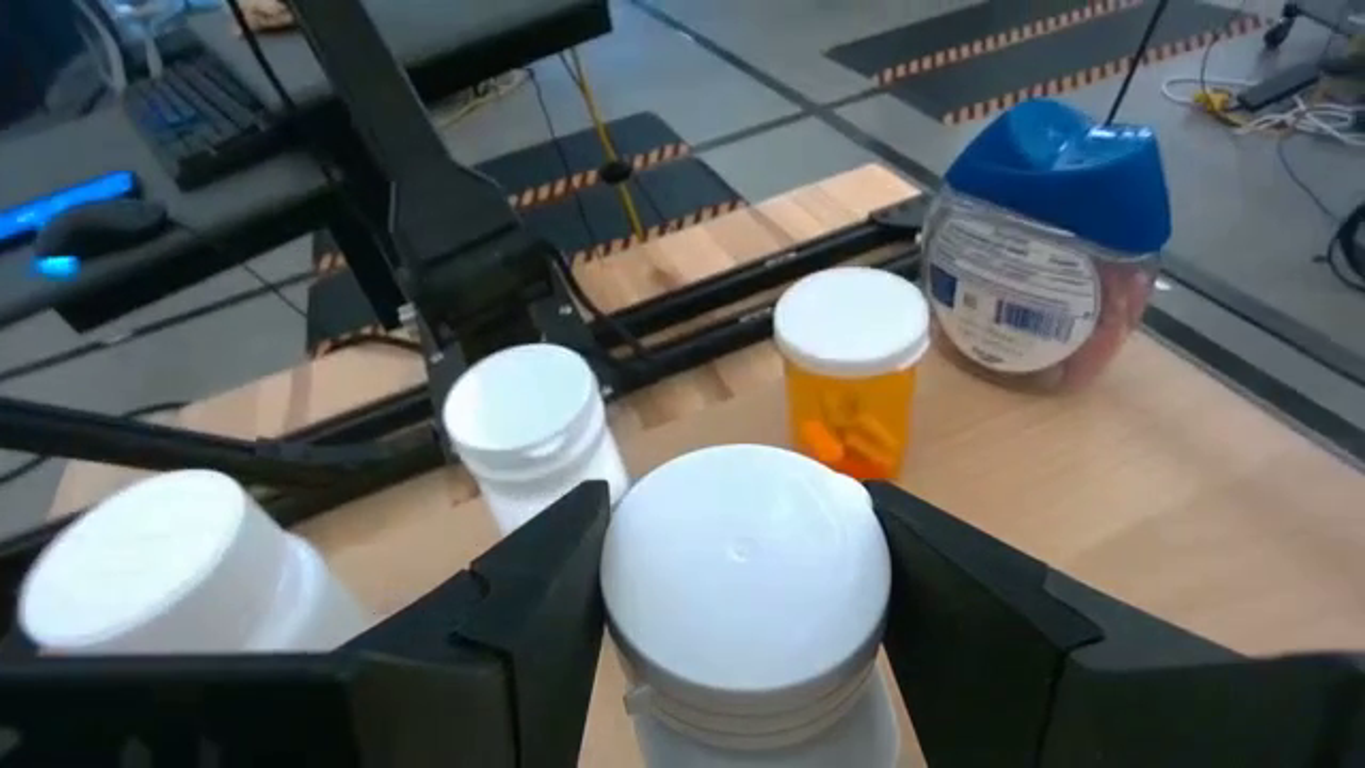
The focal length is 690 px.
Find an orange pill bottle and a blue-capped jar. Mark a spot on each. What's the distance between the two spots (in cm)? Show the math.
Orange pill bottle: pixel (849, 316), depth ≈ 20.7 cm
Blue-capped jar: pixel (1050, 220), depth ≈ 21.2 cm
Offset across the image ≈ 7.1 cm
Depth offset = 21.2 - 20.7 = 0.5 cm
Straight-line distance = √(offset across the image² + depth offset²) = √(7.1² + 0.5²) = 7.1 cm
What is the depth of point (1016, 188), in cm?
21.4
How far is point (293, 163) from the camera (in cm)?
75.6
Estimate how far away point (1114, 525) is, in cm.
21.9
